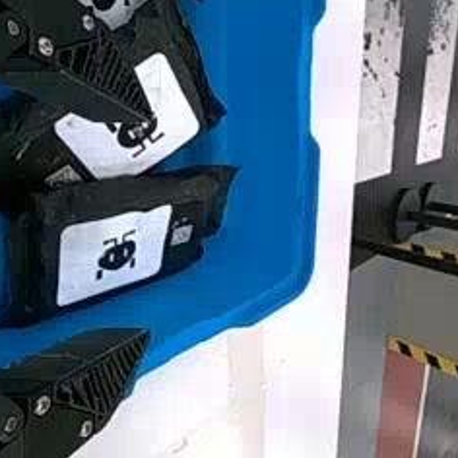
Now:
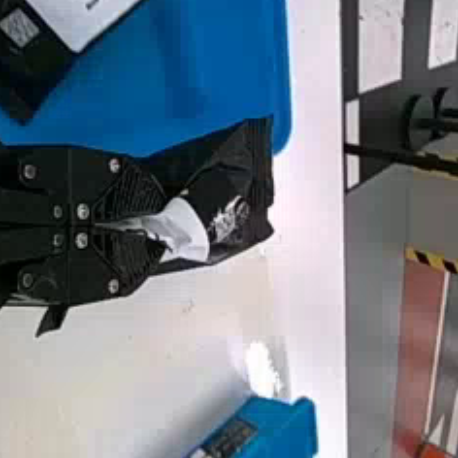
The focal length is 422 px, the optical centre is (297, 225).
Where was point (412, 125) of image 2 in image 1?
[399, 217]
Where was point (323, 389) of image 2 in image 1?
out of view
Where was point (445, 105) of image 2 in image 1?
[430, 200]
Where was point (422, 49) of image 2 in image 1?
[411, 146]
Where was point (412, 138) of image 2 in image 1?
[399, 229]
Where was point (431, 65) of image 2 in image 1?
[419, 161]
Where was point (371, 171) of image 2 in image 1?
[357, 262]
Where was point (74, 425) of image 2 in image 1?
out of view
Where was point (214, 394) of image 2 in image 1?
out of view
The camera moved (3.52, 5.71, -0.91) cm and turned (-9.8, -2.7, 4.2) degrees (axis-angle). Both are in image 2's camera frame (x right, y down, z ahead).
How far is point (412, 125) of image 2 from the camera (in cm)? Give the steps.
In image 1: (399, 217)
Lens distortion: small
Without the rotation = (399, 217) rotated by (9.8, 2.7, -4.2) degrees = (419, 135)
Parallax in y = 135 - 125 = 10 px
Pixels from centre = 135 - 225 = -90 px
Depth = (focal length · move down - pixels from centre · move ahead) / parallax = (422 · 5.71 - (-90) · (-0.91)) / 10 = (2409.62 - 81.9) / 10 = 2327.72 / 10 = 232.8 cm
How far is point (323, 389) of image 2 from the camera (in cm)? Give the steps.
In image 1: out of view, so can't triangulate
Depth ≈ 67.4 cm
